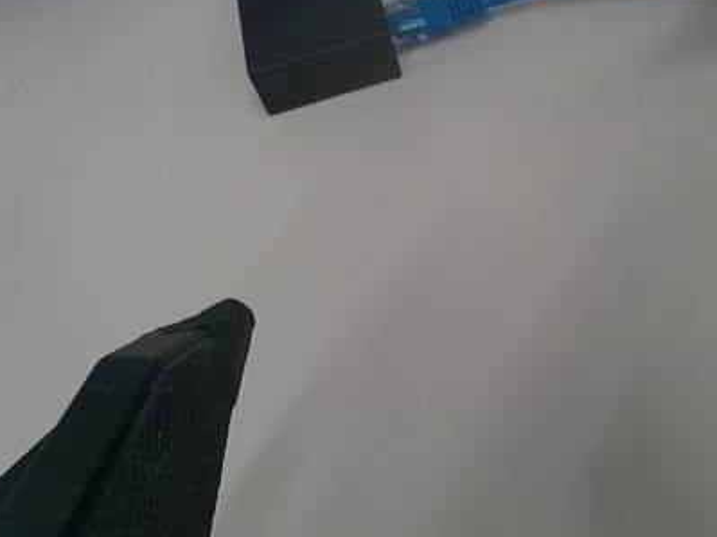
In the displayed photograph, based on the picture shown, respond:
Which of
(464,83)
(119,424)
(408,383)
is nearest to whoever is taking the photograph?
(119,424)

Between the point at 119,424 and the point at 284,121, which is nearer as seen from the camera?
the point at 119,424

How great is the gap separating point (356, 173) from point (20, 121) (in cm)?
12.4

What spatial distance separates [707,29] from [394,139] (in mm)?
93

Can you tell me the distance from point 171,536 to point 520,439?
0.090m

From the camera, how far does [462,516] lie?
0.454 feet

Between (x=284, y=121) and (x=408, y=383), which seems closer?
(x=408, y=383)

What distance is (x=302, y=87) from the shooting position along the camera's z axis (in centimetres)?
21.3

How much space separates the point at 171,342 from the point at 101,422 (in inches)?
0.66

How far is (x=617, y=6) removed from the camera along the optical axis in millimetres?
203

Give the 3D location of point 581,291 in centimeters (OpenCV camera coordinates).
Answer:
(5.3, 0.6, 16.4)

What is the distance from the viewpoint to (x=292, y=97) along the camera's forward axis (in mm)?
216

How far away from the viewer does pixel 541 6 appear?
211 millimetres

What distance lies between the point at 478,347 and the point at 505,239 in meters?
0.031

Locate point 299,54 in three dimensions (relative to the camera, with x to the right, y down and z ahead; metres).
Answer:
(-0.017, -0.062, 0.208)

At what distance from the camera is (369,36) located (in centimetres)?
20.5

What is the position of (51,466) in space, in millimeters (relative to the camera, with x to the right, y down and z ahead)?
(-27, 18, 65)

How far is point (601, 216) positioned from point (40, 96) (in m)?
0.192

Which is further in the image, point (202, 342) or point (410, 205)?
point (410, 205)

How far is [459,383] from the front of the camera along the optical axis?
159 mm

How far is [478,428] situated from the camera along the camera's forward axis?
15.1 centimetres

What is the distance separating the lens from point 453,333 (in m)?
0.166

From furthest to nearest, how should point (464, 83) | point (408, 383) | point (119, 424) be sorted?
point (464, 83) → point (408, 383) → point (119, 424)
